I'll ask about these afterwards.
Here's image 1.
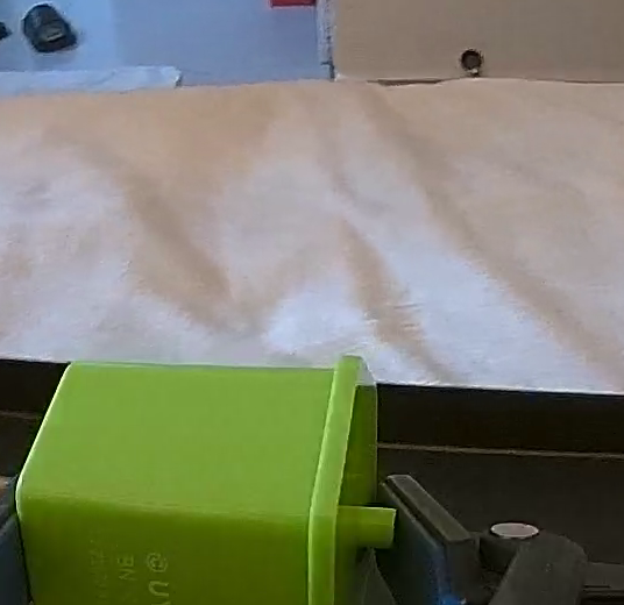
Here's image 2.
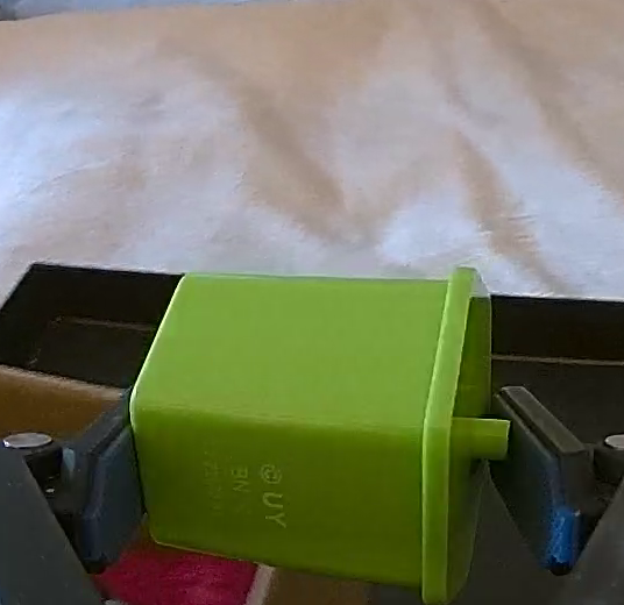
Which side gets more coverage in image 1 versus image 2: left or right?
right
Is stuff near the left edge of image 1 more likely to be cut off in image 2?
no
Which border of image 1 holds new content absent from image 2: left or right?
right
